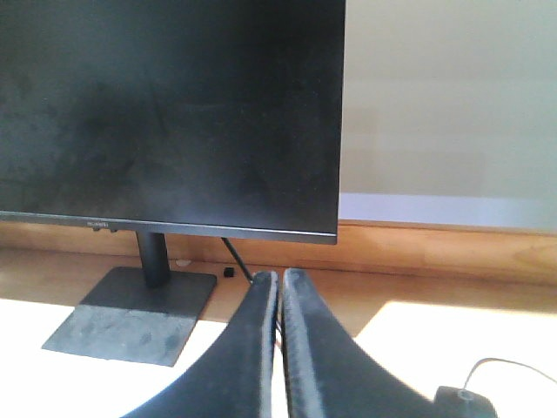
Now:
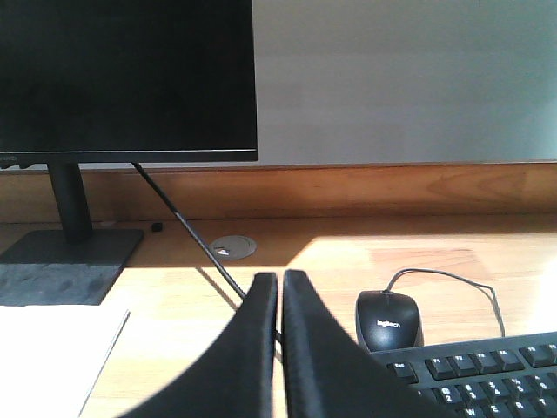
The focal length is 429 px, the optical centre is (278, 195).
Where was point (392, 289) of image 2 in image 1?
[470, 386]
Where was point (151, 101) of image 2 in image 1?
[235, 183]
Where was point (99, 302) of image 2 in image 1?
[174, 363]
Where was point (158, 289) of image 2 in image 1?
hidden
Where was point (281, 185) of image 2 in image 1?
[354, 239]
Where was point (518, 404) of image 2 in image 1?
out of view
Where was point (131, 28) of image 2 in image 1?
[221, 115]
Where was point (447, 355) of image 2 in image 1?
out of view
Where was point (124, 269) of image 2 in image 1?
[198, 322]
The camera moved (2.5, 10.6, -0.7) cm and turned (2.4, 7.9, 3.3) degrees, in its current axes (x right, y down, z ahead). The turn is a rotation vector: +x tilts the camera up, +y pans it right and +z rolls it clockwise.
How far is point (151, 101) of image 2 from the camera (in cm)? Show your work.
In image 1: (235, 183)
Lens distortion: small
Without the rotation = (235, 183) rotated by (-2.4, -7.9, -3.3) degrees = (174, 205)
Disparity in y = 205 − 101 = 104 px
Pixels from centre = 205 − 195 = 10 px
Depth = (focal length × move down − pixels from centre × move ahead) / disparity = (429 × 10.6 − 10 × (-0.7)) / 104 = (4547.4 − (-7)) / 104 = 4554.4 / 104 = 43.8 cm
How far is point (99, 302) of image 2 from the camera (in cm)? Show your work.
In image 1: (174, 363)
Lens distortion: small
Without the rotation = (174, 363) rotated by (-2.4, -7.9, -3.3) degrees = (117, 400)
Disparity in y = 400 − 302 = 98 px
Pixels from centre = 400 − 195 = 205 px
Depth = (focal length × move down − pixels from centre × move ahead) / disparity = (429 × 10.6 − 205 × (-0.7)) / 98 = (4547.4 − (-143.5)) / 98 = 4690.9 / 98 = 47.9 cm
